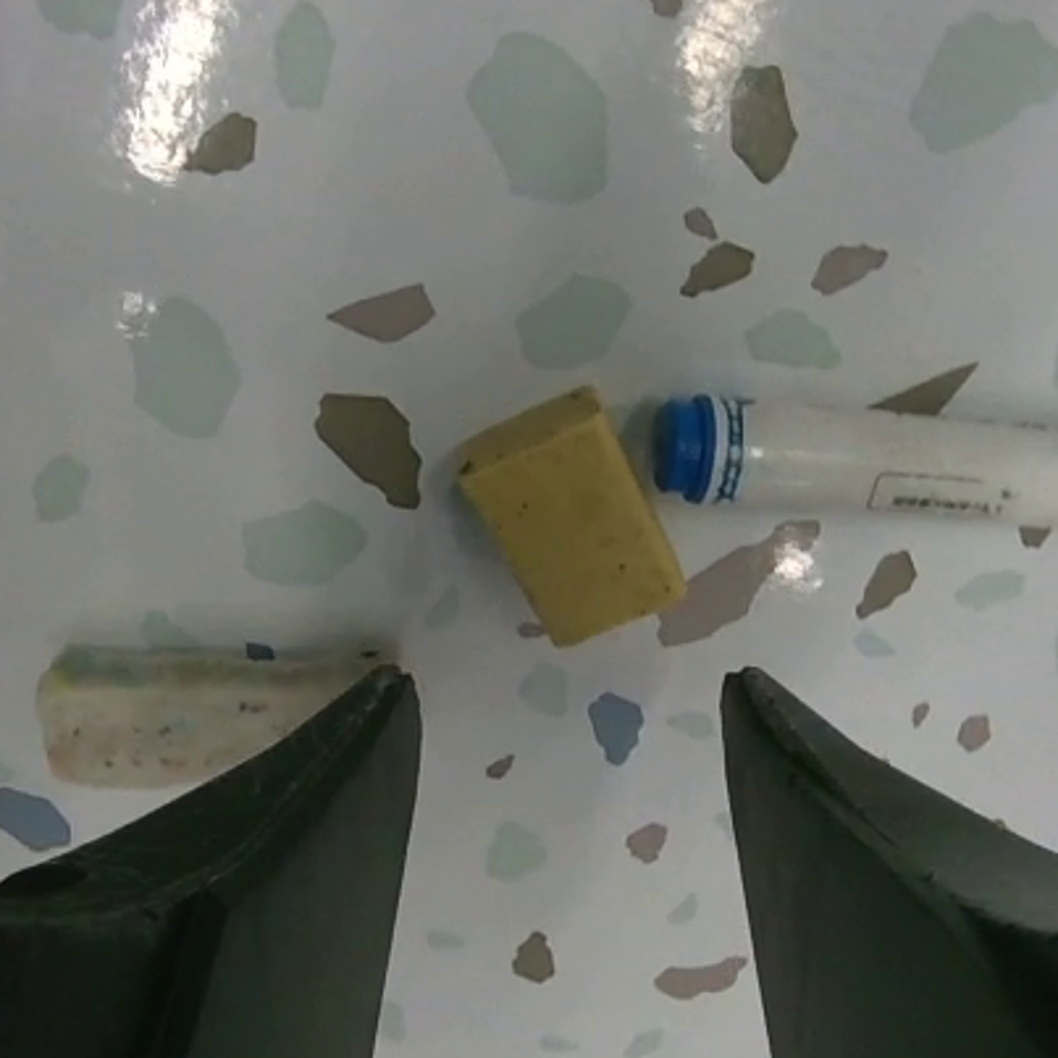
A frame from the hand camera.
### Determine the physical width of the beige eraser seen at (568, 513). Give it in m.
0.021

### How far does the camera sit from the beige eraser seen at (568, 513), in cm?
14.2

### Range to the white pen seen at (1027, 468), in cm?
14.3

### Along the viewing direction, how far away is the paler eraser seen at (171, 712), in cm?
15.6

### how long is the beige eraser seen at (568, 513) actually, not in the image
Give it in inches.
1.3

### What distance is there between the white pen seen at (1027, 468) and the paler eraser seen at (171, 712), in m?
0.129

